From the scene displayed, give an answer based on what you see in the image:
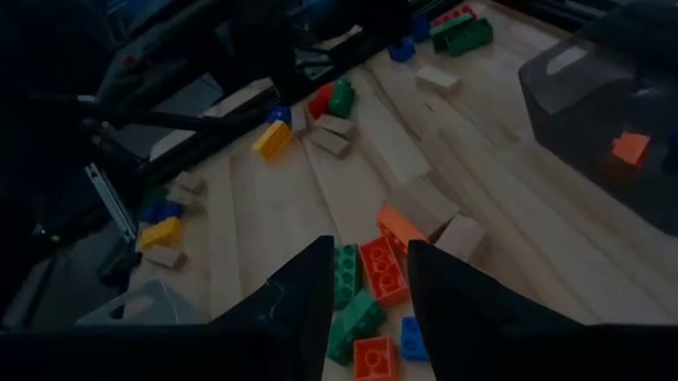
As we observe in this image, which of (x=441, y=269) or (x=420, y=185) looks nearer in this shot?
(x=441, y=269)

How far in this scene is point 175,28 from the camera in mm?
887

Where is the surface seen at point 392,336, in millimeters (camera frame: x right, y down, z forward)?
(49, 133, 324)

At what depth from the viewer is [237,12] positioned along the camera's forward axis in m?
0.552

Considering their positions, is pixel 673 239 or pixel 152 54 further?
pixel 152 54

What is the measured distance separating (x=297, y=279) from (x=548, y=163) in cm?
36.8

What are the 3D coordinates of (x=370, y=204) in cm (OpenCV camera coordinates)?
(3.8, 1.7, 43.5)

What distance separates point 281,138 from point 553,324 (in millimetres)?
552

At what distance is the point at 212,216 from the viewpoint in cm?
56.1

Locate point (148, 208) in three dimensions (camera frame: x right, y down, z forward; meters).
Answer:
(-0.327, 0.031, 0.610)

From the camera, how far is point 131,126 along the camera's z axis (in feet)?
2.567

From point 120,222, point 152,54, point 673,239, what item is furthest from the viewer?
point 152,54

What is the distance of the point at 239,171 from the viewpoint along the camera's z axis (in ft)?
1.995

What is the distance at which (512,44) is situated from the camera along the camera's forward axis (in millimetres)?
501

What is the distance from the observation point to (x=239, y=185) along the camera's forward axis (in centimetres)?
58.2

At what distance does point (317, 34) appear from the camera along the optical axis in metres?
0.397

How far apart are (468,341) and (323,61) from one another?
654 millimetres

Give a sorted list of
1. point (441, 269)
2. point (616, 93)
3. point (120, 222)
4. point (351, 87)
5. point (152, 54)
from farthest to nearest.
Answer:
point (152, 54) > point (120, 222) > point (351, 87) > point (616, 93) > point (441, 269)

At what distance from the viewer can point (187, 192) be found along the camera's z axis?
2.049 feet

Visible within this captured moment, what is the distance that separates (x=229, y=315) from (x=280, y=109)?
0.599 m

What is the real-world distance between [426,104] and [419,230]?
0.719 ft

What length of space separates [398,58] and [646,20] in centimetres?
33.2

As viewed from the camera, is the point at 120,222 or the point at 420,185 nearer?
the point at 420,185
